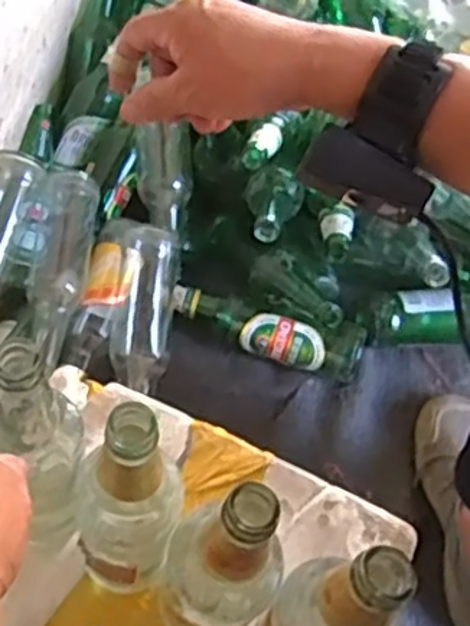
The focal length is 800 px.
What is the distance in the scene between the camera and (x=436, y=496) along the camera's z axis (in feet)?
2.974

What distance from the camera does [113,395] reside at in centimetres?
69.4

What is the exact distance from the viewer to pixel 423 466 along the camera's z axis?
3.044 ft

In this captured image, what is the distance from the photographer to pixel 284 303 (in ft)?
3.032

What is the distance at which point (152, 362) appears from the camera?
0.902 metres

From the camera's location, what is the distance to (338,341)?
0.968 m

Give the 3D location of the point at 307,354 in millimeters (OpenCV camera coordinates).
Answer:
(80, 45, 948)

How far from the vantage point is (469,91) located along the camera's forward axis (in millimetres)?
426

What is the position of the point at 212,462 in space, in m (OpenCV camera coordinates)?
(-0.020, 0.121, 0.671)

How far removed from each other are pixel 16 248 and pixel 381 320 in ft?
1.468

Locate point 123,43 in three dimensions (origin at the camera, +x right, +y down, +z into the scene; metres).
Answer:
(-0.072, -0.173, 0.503)

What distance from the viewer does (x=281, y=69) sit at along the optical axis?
443 mm

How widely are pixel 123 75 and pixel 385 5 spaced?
585 mm

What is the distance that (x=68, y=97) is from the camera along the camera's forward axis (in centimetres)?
106.7

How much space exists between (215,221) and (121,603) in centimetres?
54.7

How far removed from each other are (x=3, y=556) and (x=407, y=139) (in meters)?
0.298

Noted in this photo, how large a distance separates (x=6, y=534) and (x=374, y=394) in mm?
758

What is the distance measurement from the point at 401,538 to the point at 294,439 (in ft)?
0.942
